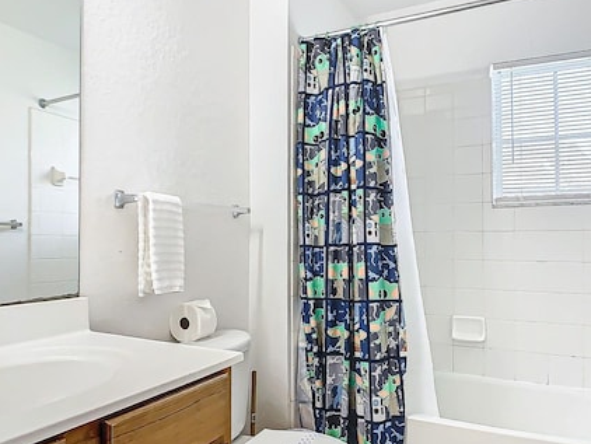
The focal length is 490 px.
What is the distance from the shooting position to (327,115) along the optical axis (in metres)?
2.10

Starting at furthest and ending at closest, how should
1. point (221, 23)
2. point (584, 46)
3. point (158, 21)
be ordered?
point (584, 46) → point (221, 23) → point (158, 21)

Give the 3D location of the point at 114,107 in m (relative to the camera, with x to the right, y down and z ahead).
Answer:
(-0.56, -0.36, 1.56)

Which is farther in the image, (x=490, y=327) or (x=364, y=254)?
(x=490, y=327)

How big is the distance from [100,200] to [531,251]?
2106 millimetres

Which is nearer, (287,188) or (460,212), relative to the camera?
(287,188)

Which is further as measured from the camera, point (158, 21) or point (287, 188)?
point (287, 188)

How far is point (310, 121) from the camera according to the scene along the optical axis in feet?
7.05

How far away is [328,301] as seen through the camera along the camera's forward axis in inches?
79.4

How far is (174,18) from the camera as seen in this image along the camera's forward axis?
5.99 feet

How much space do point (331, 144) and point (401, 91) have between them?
40.1 inches

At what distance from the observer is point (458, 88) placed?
2702 millimetres

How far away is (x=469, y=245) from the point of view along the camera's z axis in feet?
8.69

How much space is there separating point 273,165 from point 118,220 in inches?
32.2

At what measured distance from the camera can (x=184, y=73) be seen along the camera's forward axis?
6.09ft

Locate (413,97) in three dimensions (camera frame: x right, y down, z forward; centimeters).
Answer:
(69, -71, 282)

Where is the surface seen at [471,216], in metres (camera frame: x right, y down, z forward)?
(0.97, -0.03, 2.65)

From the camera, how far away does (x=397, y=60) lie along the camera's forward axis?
9.40ft

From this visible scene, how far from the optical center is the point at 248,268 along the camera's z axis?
217cm

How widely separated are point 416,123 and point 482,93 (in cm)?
38

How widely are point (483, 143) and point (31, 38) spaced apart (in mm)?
2157

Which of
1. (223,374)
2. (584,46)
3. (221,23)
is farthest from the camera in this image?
(584,46)

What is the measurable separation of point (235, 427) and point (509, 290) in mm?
1645
